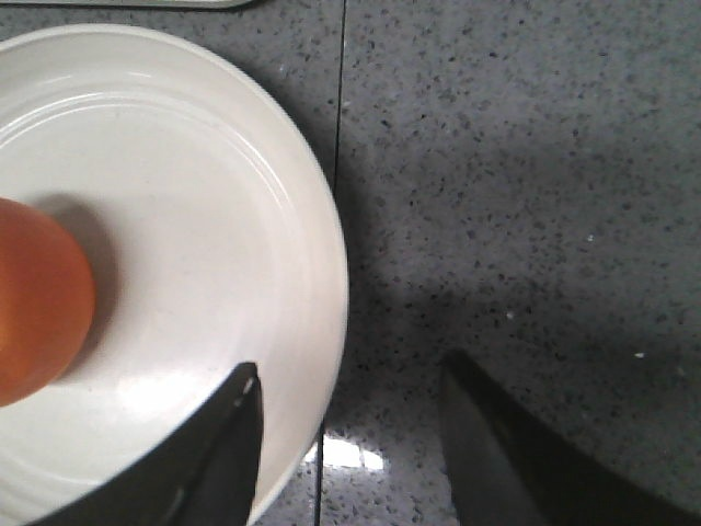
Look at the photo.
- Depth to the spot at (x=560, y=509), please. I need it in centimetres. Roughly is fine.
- approx. 6 centimetres
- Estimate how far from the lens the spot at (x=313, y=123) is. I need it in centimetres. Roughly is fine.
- approx. 22 centimetres
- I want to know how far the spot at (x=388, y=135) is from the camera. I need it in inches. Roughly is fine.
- approx. 8 inches
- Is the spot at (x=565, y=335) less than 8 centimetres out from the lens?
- no
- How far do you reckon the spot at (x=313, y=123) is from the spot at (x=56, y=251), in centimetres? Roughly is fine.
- approx. 10 centimetres
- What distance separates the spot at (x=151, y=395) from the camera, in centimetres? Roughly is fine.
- approx. 21 centimetres
